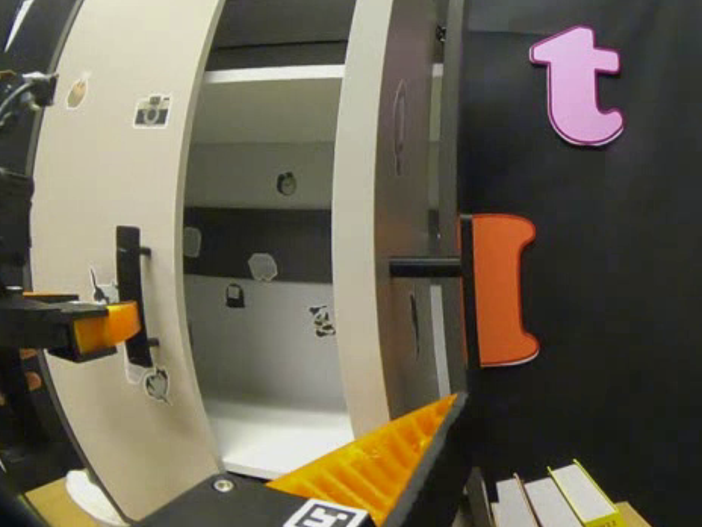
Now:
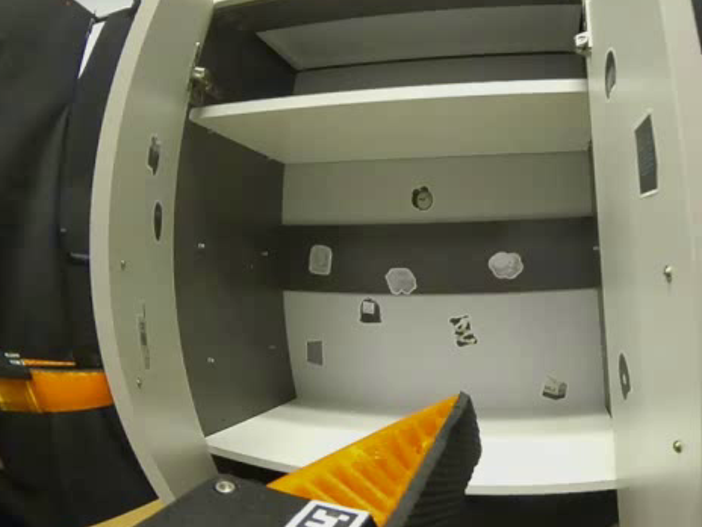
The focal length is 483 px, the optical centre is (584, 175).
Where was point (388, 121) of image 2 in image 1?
[241, 105]
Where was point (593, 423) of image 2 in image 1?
hidden
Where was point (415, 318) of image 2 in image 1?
[276, 306]
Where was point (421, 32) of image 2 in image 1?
[292, 16]
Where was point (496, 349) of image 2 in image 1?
[352, 342]
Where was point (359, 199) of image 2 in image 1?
[227, 182]
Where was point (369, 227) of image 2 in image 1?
[236, 212]
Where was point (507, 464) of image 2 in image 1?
hidden
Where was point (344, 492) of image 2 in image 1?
on the gripper
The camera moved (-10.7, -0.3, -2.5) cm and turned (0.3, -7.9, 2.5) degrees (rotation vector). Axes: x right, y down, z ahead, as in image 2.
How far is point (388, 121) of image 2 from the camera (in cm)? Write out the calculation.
Same point in image 1: (241, 105)
Lens distortion: too large to triangulate
Depth ≈ 53.3 cm
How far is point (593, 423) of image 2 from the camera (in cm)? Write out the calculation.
Same point in image 1: hidden, so can't triangulate
Depth ≈ 59.4 cm
